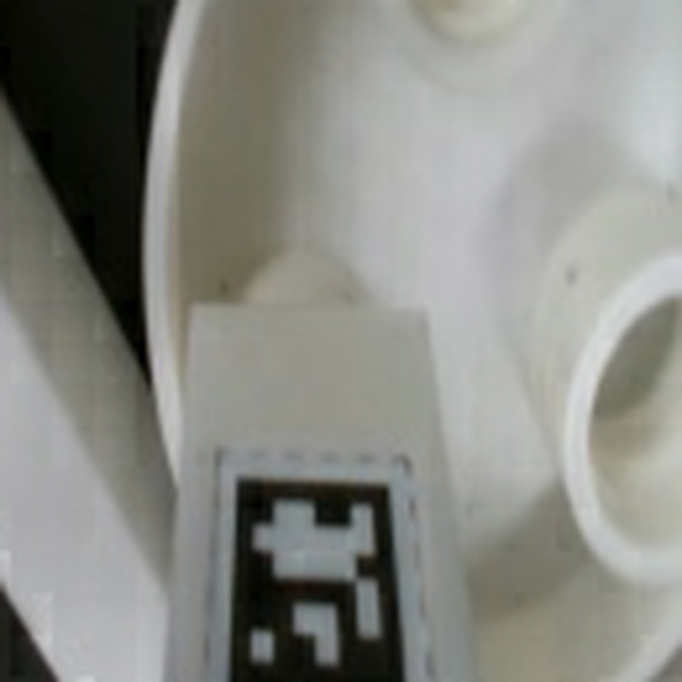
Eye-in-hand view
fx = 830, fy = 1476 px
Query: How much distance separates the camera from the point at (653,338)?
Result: It's about 155 millimetres away.
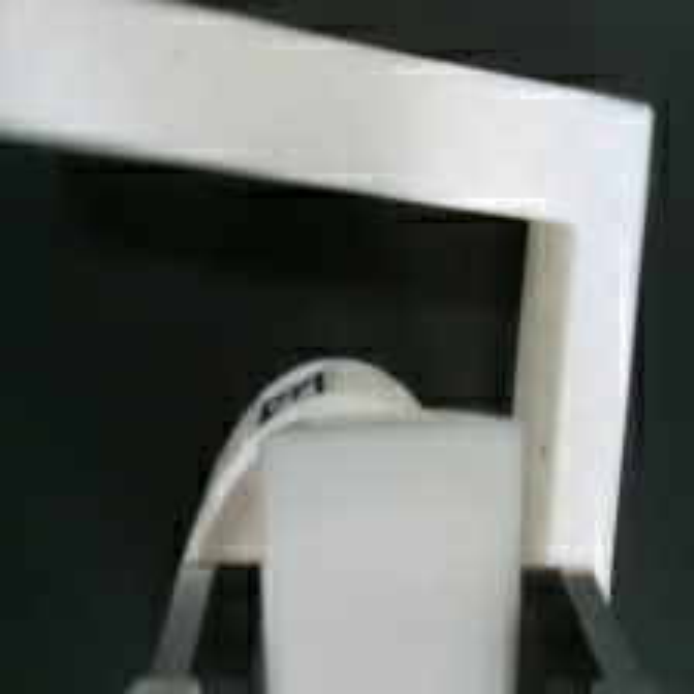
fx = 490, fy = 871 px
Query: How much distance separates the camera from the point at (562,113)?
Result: It's about 133 millimetres away.
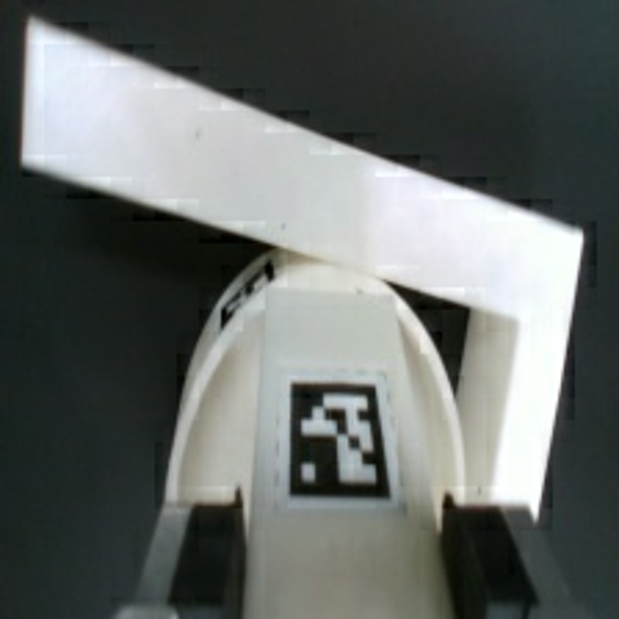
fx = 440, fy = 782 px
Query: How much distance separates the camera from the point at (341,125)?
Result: It's about 158 millimetres away.
